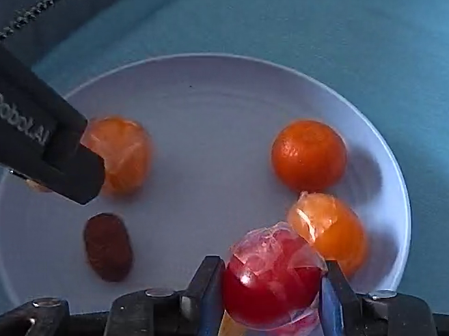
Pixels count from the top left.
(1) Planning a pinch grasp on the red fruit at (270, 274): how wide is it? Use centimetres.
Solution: 2.7 cm.
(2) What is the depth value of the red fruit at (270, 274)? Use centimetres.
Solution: 12.3 cm.
